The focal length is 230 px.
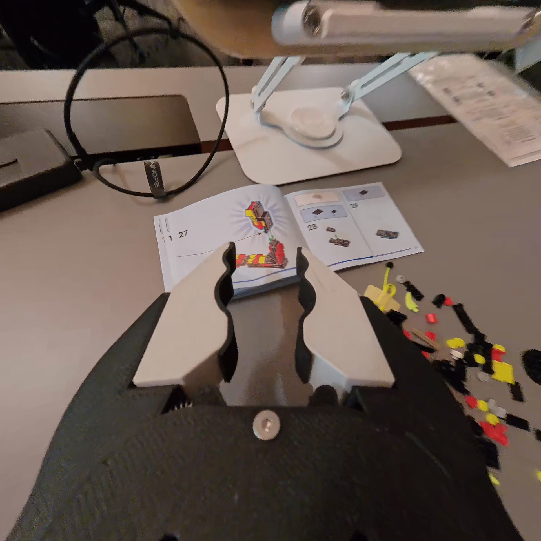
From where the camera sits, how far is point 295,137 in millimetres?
289

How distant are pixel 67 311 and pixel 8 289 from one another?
5.0 centimetres

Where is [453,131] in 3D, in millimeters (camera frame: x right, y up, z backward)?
(292, 222, -362)

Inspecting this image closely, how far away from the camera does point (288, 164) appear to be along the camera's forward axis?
10.80 inches

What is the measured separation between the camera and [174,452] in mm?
46

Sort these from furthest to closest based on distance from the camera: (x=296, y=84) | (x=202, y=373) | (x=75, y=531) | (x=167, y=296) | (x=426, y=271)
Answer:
(x=296, y=84), (x=426, y=271), (x=167, y=296), (x=202, y=373), (x=75, y=531)

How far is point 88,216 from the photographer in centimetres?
21.3

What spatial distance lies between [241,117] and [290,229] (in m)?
0.194

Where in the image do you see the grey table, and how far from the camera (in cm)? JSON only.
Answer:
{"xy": [73, 278], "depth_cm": 18.8}

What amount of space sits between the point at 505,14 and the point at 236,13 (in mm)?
198

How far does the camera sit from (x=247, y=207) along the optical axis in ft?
0.704

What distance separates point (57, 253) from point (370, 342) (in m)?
0.250

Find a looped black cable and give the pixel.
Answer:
[146, 114]

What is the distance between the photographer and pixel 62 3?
1111 millimetres

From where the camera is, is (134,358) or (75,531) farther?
(134,358)

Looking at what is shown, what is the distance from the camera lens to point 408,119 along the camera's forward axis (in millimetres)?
358

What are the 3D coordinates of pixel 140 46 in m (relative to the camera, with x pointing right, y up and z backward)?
(-0.866, 1.498, -1.515)

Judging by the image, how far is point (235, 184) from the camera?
0.255 m

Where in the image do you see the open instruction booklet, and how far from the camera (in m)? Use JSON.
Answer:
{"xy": [281, 231], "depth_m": 0.203}

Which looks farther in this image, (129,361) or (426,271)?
(426,271)

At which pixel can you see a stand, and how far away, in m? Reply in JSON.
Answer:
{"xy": [310, 137], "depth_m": 0.291}
